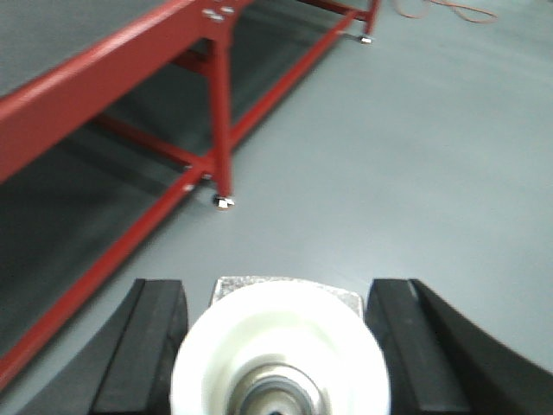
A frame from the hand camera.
### What's the distance from my viewpoint to the grey floor @ (415, 156) (m)? Just the number.
1.7

### What's the distance from my viewpoint to the point at (130, 64) (m)? Just the number.
0.8

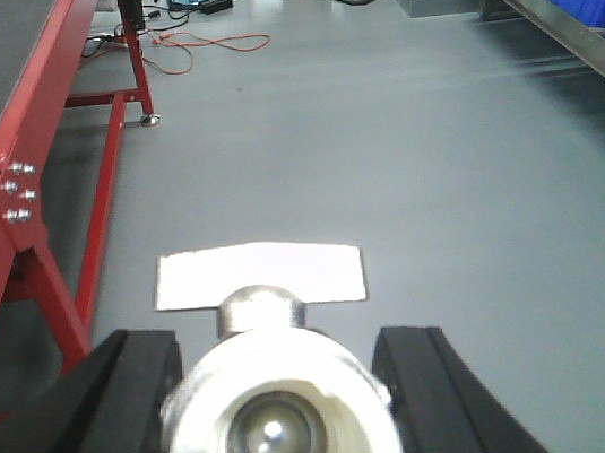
### What's the distance from my viewpoint to the point at (347, 104) (m)? Just the number.
2.4

### What's the distance from my viewpoint to the valve @ (283, 416) (m)? Just the number.
0.1

